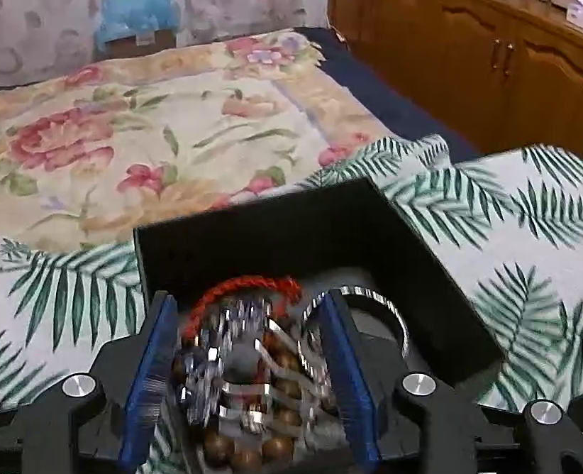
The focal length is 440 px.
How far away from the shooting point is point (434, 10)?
1430mm

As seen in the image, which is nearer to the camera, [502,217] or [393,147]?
[502,217]

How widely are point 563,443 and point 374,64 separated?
2.05 metres

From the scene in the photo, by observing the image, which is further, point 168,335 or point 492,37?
point 492,37

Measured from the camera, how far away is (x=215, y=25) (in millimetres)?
1869

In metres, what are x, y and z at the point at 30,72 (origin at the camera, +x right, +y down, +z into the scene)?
(-1.181, -0.734, 1.623)

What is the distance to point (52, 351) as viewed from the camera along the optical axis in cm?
20.8

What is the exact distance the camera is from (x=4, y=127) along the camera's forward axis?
937 millimetres

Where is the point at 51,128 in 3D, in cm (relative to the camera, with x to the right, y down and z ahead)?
(-58.7, -25.7, 93.0)

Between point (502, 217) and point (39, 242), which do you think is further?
point (39, 242)

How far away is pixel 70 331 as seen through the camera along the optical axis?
219 mm

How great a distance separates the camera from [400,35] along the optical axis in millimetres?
1661

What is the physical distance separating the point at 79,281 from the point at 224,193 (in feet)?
1.69

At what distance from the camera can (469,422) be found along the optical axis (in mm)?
71

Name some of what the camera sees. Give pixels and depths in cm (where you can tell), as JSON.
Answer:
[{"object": "floral bedspread", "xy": [123, 137], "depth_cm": 90.4}, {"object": "red cord bracelet", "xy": [251, 287]}, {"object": "brown bead bracelet", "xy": [251, 449]}]

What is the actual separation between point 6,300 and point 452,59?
1600mm

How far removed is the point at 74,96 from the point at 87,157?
0.34 meters

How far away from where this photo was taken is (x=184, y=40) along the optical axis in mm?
1852
